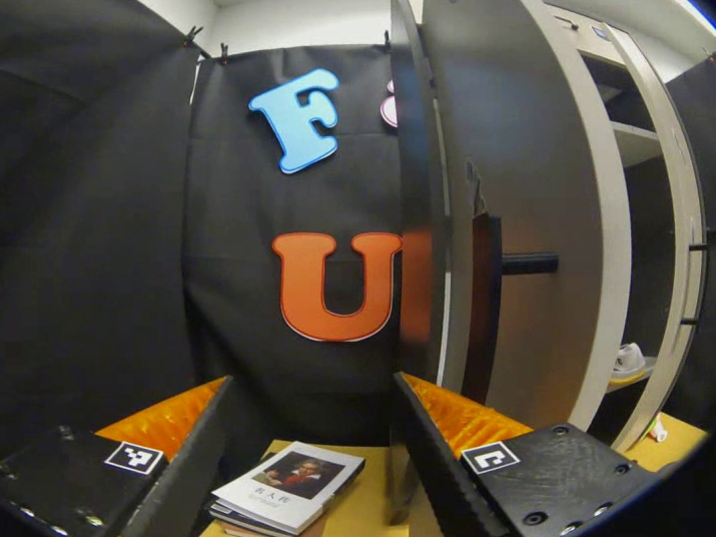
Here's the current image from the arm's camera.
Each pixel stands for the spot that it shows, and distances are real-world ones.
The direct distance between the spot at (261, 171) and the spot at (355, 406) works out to 73.9 centimeters.
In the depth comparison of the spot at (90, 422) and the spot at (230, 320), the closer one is the spot at (90, 422).
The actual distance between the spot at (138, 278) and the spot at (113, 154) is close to 30.0 centimeters.
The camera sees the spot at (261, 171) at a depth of 77.8 centimeters.
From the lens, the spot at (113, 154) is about 46.2 centimeters away.
